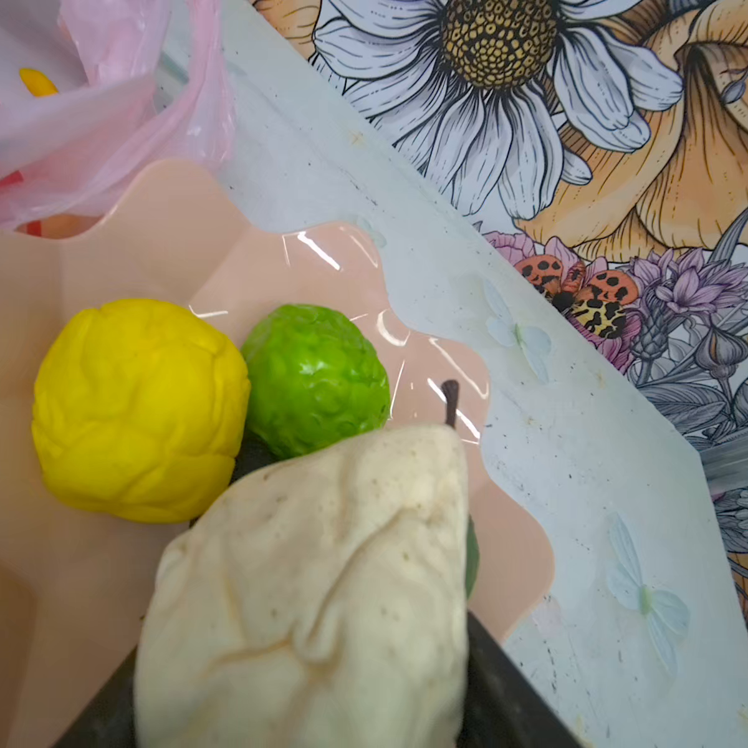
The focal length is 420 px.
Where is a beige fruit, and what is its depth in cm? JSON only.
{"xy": [313, 550], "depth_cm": 7.1}
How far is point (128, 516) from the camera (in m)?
0.142
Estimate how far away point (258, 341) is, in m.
0.178
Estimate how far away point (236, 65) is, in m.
0.374
